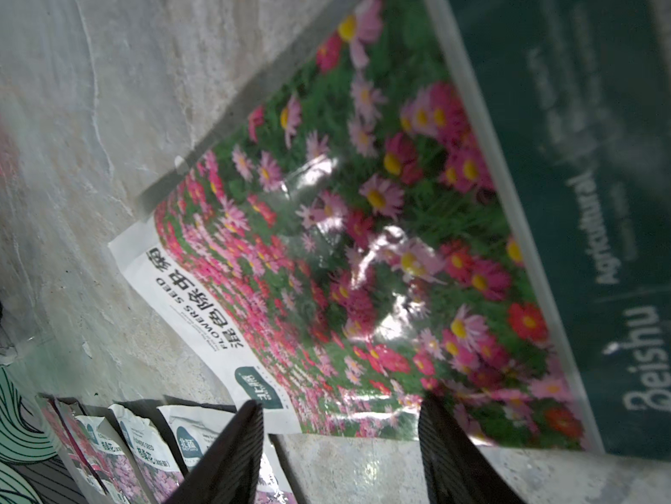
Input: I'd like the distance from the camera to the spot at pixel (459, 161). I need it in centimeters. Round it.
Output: 7
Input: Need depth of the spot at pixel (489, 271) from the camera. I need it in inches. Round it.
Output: 3
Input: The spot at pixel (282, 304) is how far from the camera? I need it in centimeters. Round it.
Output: 11
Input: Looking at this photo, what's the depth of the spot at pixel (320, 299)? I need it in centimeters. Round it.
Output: 10
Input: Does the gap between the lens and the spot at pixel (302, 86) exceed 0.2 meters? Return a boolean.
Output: false
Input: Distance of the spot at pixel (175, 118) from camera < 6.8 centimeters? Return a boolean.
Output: false
